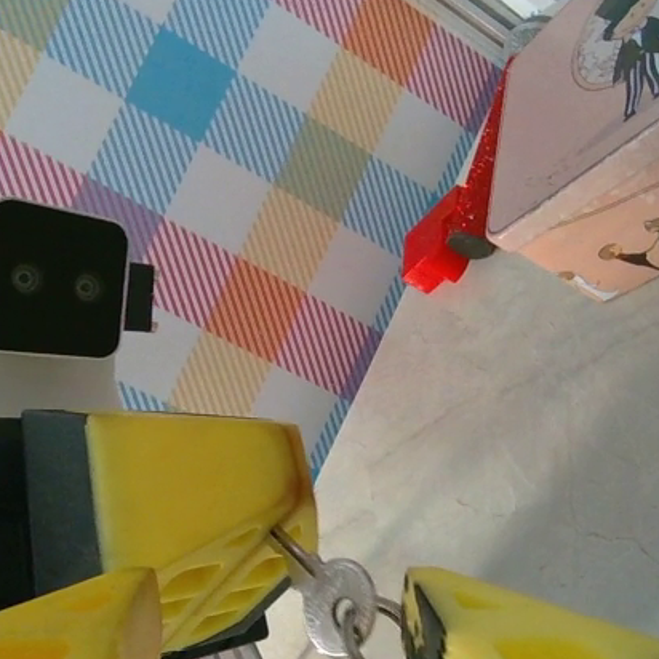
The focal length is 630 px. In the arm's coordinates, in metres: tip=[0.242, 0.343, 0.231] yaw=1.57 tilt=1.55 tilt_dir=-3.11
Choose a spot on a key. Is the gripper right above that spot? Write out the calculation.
Key: pixel (327, 605)
Going straight down, the gripper lands at: (352, 629)
Gap right in the image ≈ -0.002 m
Gap up in the image ≈ 0.005 m
Image right, in the arm's axes = (cos(yaw), sin(yaw)) = (cos(1.57), sin(1.57)) = (0.001, 1.000)
Image up, in the arm's axes = (-sin(yaw), cos(yaw)) = (-1.000, 0.001)
Move = gap right × image right + gap up × image up = -0.002 × (0.001, 1.000) + 0.005 × (-1.000, 0.001) = (-0.005, -0.002) m
New position = tip + move = (0.242, 0.343) + (-0.005, -0.002) = (0.237, 0.341) m
Distance to move = √((-0.005)² + (-0.002)²) = 0.005 m
Lined up (within 0.02 m)? 0.005 < 0.02, so yes
